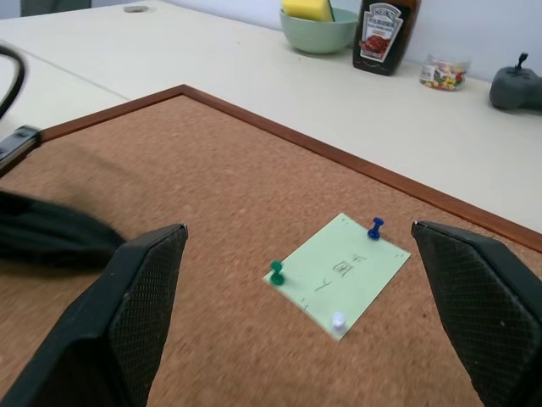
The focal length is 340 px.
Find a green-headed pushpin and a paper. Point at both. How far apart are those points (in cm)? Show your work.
Green-headed pushpin: at (277, 279), depth ≈ 17.8 cm
Paper: at (341, 269), depth ≈ 18.9 cm
Difference in the image plane ≈ 3.7 cm
Depth difference = 18.9 - 17.8 = 1.1 cm
Straight-line distance = √(difference in the image plane² + depth difference²) = √(3.7² + 1.1²) = 3.9 cm
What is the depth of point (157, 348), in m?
0.076
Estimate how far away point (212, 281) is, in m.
0.178
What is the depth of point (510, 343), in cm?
6.2
